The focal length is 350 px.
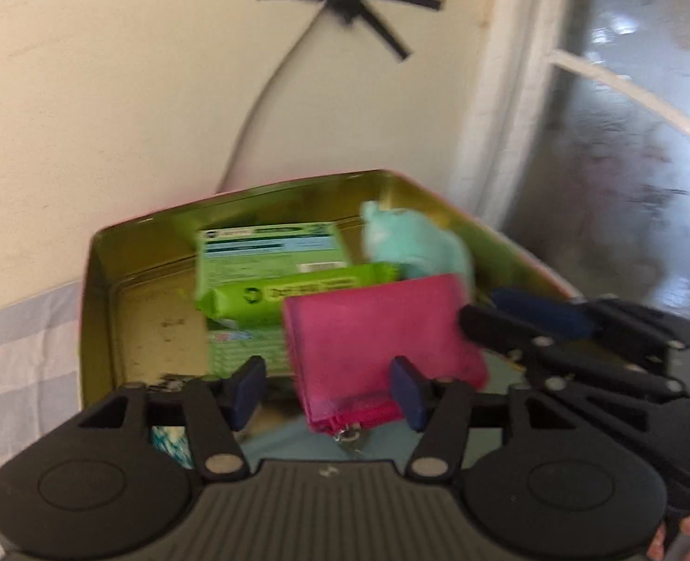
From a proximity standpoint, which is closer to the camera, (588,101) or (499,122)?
(588,101)

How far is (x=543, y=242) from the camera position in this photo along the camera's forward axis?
0.482 meters

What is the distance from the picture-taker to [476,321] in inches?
6.03

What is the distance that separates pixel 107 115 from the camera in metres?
0.213

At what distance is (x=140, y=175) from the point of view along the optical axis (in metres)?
0.264

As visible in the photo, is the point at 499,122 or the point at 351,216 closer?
the point at 351,216

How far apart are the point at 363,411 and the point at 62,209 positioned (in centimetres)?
30.0

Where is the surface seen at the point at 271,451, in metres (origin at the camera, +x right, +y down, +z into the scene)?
(-0.032, 0.077, 0.141)

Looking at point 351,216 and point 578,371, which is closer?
point 578,371

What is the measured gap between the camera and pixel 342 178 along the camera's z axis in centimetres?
32.9

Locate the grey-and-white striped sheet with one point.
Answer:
[9,356]

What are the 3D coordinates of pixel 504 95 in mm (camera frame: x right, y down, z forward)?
(231, -262, 409)

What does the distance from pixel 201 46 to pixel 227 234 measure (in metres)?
0.167

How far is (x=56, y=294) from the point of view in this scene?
0.245 m

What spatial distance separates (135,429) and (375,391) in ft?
0.346

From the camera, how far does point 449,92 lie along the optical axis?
0.408m

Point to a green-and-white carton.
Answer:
[270, 258]

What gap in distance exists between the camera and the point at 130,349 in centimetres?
21.3

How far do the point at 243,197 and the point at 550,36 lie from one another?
1.504 feet
